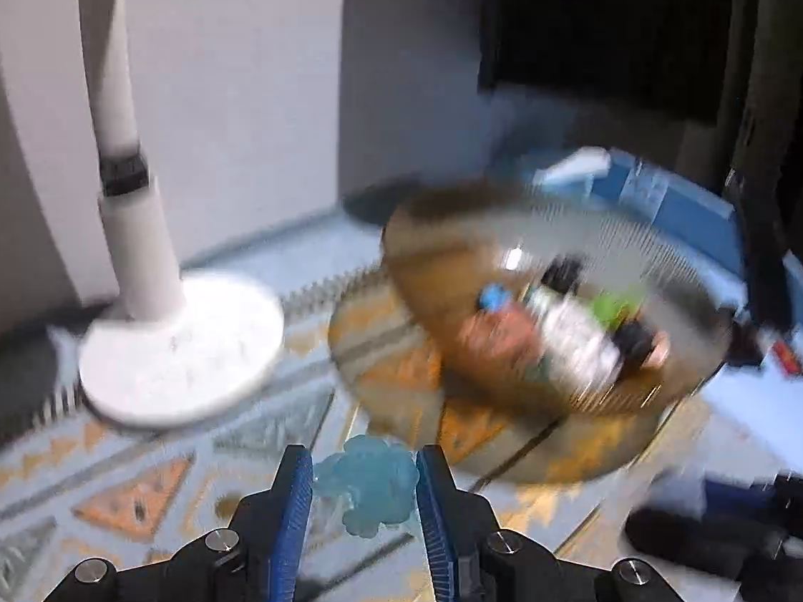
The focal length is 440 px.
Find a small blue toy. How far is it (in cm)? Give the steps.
Position in the image: (374, 472)
Edges: (343, 448), (401, 523)
Span in pixels = sqrt((401 - 343)**2 + (523 - 448)**2) = 95 px
Real span ~ 2.9 cm
Depth = focal length * real span / span in pixels = 440 * 2.9 / 95 = 13.4 cm
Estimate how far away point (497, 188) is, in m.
0.38
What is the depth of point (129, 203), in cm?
24.3
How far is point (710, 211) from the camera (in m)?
0.43
